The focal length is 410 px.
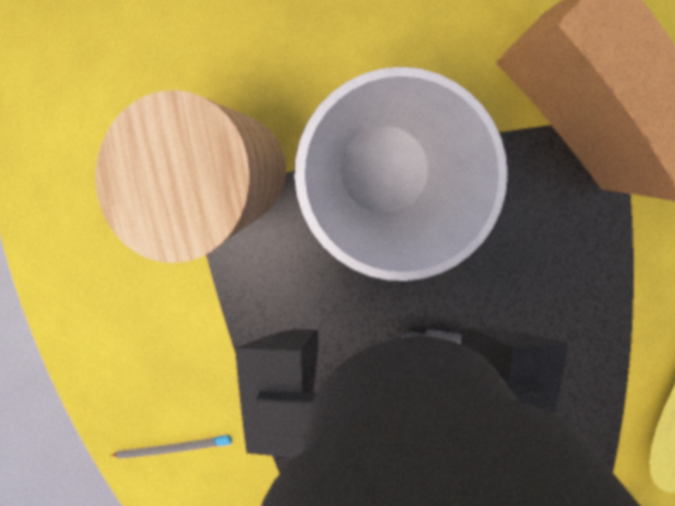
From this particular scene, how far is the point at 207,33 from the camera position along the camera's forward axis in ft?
0.646

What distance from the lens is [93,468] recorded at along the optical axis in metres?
1.065

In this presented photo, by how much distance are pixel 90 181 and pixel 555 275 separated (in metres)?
0.285

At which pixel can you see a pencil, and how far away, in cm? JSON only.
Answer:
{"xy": [175, 447], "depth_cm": 25.0}

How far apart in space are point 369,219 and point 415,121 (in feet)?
0.167

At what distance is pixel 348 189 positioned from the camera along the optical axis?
0.210m

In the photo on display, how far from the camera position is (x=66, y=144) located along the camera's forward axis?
0.694 feet

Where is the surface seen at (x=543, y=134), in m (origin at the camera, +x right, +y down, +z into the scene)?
(0.115, -0.066, 0.204)

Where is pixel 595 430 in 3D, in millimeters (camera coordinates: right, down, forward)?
(192, 136, 249)

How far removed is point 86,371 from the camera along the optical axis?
24.6cm

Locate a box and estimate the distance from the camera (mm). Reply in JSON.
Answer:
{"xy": [617, 90], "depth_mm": 128}

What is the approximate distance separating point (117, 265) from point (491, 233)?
0.220 m

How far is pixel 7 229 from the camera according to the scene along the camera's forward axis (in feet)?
0.737

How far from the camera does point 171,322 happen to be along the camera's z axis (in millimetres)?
235

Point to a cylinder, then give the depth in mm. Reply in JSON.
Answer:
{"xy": [185, 175], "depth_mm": 131}

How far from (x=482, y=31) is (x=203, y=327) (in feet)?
0.763

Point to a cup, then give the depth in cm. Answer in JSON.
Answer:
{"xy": [400, 174], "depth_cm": 20.8}

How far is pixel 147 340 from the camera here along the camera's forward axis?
23.8cm
